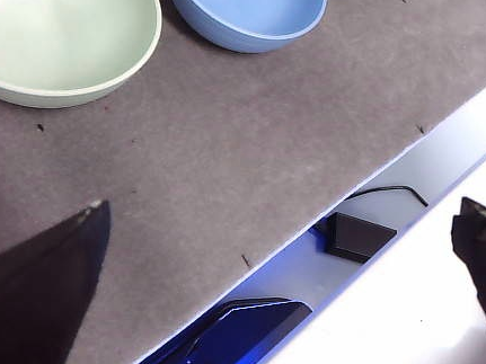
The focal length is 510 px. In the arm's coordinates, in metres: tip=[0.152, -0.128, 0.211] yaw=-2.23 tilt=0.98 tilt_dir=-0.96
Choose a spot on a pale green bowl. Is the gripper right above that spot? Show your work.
Pale green bowl: at (34, 6)
Where the gripper would land: (141, 337)
Offset right in the picture ≈ -0.105 m
Offset up in the picture ≈ 0.208 m
Picture right, in the arm's axes = (cos(yaw), sin(yaw)) = (cos(-2.23), sin(-2.23)) = (-0.612, -0.790)
Picture up, in the arm's axes = (-sin(yaw), cos(yaw)) = (0.790, -0.612)
Move = offset right × picture right + offset up × picture up = -0.105 × (-0.612, -0.790) + 0.208 × (0.790, -0.612) = (0.229, -0.044) m
New position = tip + move = (0.152, -0.128) + (0.229, -0.044) = (0.381, -0.172) m
Length of the move = √(0.229² + (-0.044)²) = 0.233 m
Lined up (within 0.02 m)? 0.233 ≥ 0.02, so no
